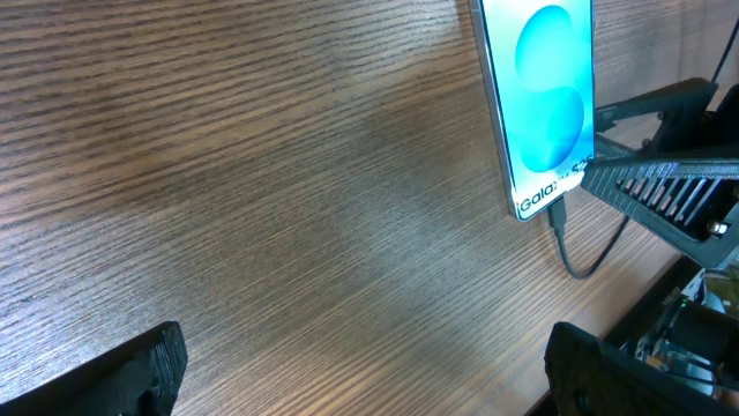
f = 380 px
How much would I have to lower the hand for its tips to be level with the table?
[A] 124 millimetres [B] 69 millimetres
B

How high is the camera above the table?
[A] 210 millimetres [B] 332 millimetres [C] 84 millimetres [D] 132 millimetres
D

